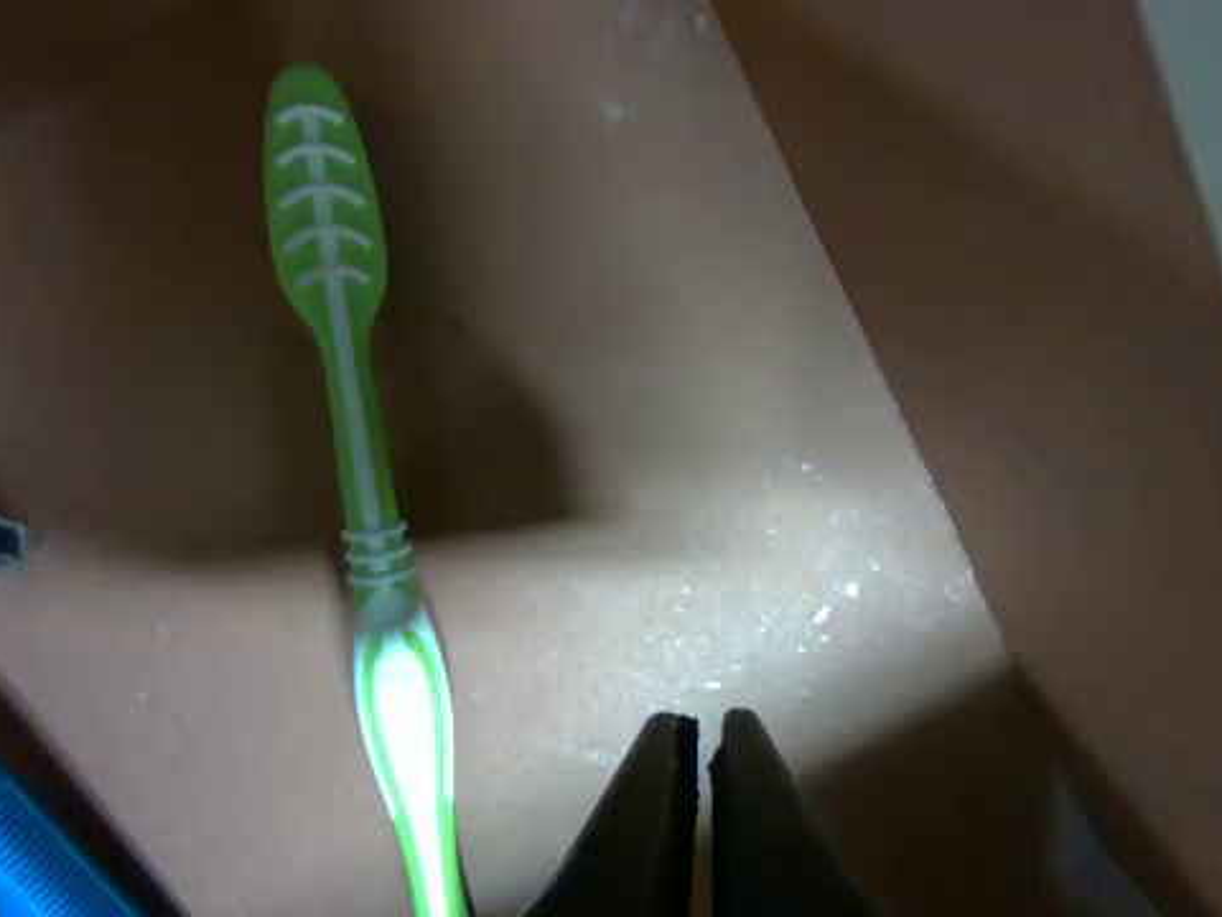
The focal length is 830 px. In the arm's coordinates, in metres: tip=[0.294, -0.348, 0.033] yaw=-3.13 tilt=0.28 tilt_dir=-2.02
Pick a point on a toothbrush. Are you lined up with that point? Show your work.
Toothbrush: at (327, 233)
Spot straight below the gripper: (649, 619)
Offset right in the image ~ -0.040 m
Offset up in the image ~ 0.058 m
Image right, in the arm's axes = (cos(yaw), sin(yaw)) = (cos(-3.13), sin(-3.13)) = (-1.000, -0.012)
Image up, in the arm's axes = (-sin(yaw), cos(yaw)) = (0.012, -1.000)
Move = offset right * image right + offset up * image up = -0.040 * (-1.000, -0.012) + 0.058 * (0.012, -1.000) = (0.041, -0.058) m
Goal = tip + move = (0.294, -0.348) + (0.041, -0.058) = (0.335, -0.406) m
Distance to move = sqrt(0.041**2 + (-0.058)**2) = 0.071 m
Lined up (within 0.02 m)? 0.071 >= 0.02, so no
